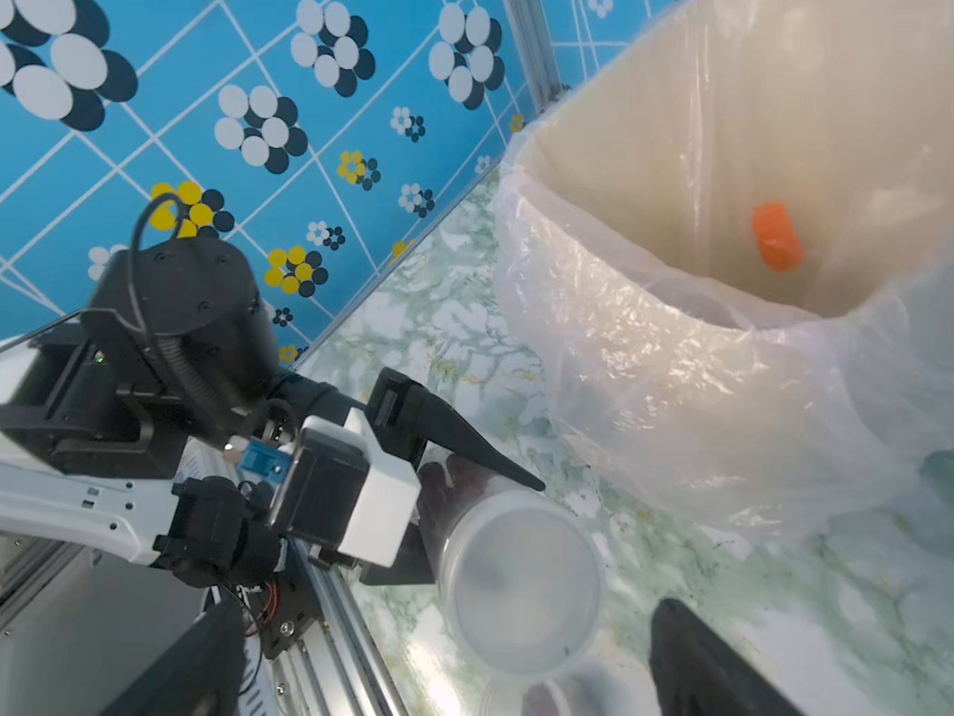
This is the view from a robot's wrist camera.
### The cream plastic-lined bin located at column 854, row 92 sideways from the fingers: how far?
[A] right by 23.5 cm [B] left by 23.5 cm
A

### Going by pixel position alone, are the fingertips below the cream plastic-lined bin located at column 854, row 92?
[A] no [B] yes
B

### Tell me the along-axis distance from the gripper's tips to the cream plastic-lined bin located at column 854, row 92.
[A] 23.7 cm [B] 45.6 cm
A

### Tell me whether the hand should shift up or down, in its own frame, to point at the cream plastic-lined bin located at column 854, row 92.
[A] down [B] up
B

